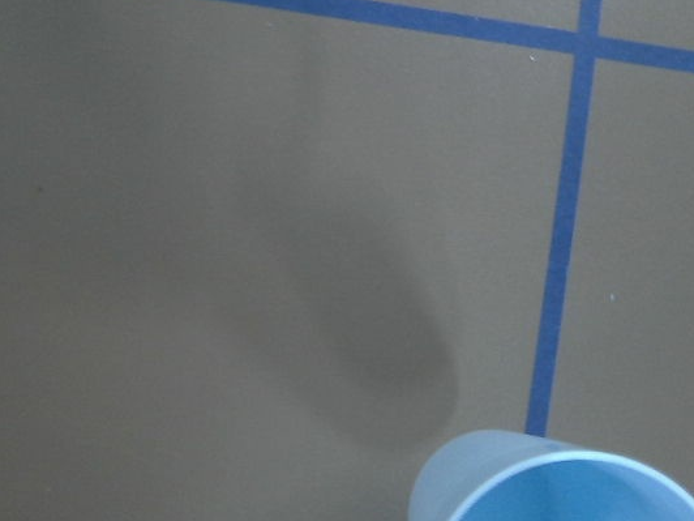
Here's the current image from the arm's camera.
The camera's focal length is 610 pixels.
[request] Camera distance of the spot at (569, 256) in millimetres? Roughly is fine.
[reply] 264 mm.
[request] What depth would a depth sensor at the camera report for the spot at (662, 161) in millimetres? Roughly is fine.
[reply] 264 mm.
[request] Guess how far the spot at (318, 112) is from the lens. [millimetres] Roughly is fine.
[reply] 256 mm.
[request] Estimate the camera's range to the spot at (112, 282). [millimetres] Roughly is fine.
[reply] 255 mm.
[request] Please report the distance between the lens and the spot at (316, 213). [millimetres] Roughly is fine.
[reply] 258 mm.
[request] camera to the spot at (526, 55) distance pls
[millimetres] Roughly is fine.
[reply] 260 mm.
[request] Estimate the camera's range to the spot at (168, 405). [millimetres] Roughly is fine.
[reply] 257 mm.
